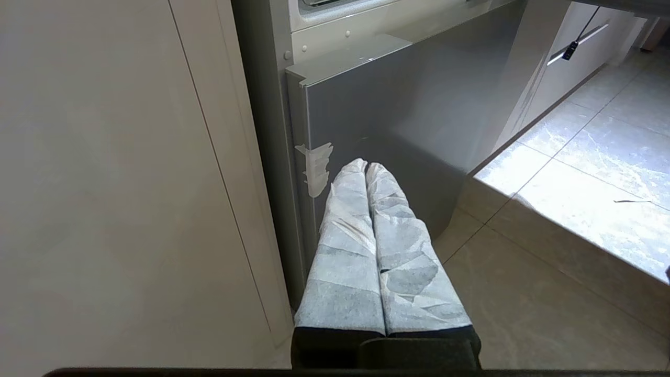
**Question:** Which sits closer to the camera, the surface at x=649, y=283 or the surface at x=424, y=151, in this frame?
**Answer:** surface at x=424, y=151

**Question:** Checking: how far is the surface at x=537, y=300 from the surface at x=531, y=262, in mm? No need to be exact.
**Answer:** 147

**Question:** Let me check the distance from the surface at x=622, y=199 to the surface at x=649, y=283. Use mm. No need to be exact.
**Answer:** 408

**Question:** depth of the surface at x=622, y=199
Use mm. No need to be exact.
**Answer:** 1379

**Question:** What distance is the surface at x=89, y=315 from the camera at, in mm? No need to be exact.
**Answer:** 465

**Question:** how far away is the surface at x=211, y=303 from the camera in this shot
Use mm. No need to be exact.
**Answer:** 650

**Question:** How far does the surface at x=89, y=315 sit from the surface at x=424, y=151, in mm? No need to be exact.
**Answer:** 643

